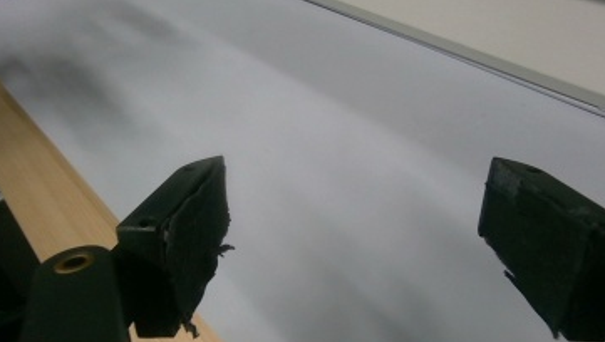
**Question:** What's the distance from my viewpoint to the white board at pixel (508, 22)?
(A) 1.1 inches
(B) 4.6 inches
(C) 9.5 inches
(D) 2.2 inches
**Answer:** C

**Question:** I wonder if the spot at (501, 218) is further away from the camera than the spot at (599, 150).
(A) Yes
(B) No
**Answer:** B

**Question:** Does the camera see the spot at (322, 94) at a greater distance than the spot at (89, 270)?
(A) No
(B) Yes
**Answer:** B

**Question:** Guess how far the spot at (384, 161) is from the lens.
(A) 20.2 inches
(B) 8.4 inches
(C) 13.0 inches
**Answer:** B

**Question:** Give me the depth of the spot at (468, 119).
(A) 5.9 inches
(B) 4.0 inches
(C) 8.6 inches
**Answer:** C

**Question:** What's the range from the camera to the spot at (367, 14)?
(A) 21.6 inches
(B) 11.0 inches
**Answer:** B

